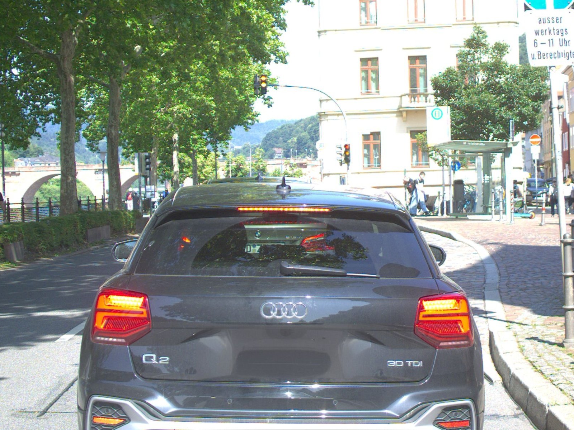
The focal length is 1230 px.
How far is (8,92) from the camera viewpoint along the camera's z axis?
49.7 m

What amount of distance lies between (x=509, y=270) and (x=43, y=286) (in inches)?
292

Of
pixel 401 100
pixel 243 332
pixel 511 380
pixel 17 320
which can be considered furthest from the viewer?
pixel 401 100

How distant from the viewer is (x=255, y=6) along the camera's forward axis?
37.2 m

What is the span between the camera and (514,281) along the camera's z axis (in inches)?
674

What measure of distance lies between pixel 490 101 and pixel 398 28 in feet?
88.5

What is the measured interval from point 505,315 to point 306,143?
56.2 m

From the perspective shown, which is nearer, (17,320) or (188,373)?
(188,373)

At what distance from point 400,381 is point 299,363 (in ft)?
1.38

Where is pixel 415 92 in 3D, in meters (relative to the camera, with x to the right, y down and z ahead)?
(7.09, -6.71, 67.80)

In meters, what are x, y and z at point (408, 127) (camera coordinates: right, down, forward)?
(6.76, -4.88, 68.57)

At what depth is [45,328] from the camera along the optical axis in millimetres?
13135

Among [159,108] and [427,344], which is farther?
[159,108]

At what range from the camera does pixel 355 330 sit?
4.90 m

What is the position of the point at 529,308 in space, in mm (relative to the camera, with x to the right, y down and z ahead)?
(2681, 1027, 13571)

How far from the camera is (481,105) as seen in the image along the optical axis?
42.6m

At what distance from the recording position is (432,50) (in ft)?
224

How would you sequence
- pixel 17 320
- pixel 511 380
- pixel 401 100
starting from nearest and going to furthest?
pixel 511 380 → pixel 17 320 → pixel 401 100

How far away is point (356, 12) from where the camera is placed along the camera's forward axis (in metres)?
68.9

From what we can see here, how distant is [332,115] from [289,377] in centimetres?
6472

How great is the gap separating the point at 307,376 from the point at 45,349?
6.66m

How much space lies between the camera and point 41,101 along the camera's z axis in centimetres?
4852

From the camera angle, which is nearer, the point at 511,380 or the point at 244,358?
the point at 244,358
